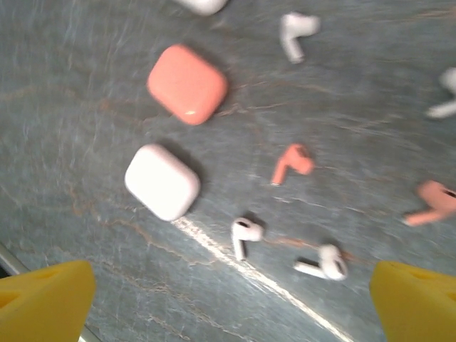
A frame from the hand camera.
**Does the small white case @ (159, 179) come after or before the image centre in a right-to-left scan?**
after

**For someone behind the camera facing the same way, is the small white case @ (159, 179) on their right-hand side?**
no

